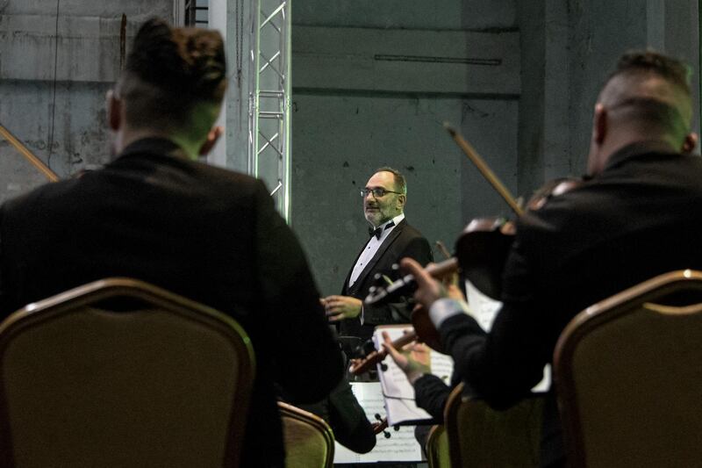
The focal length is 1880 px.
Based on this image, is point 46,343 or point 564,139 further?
point 564,139

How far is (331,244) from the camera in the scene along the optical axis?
620 inches

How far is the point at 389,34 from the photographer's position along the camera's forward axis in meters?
16.0

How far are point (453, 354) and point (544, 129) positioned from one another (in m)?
12.6

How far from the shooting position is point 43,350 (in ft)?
8.35

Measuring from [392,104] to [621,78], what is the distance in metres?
13.2

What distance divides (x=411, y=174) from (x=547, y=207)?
522 inches

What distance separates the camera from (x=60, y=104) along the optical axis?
16.0 m

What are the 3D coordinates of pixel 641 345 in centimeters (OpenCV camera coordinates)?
(39, 15, 255)

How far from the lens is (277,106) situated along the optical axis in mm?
10852

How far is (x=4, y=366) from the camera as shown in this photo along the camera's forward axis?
2.56m

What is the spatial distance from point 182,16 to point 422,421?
12038mm

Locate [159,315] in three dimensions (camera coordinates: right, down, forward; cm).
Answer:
(-26, 11, 254)

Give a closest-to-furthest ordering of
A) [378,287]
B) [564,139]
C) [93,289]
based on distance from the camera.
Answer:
1. [93,289]
2. [378,287]
3. [564,139]

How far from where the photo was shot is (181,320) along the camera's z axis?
254 cm

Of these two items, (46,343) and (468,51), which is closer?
(46,343)

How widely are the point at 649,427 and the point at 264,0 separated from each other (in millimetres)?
8418

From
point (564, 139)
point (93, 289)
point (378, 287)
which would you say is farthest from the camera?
point (564, 139)

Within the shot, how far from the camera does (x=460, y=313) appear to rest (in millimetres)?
2955

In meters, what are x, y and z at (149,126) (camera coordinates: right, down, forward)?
(-0.31, -0.17, 2.91)

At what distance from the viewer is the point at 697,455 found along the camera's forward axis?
8.53 feet

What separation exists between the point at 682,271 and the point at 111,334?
0.78 metres

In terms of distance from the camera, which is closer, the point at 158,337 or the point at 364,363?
the point at 158,337
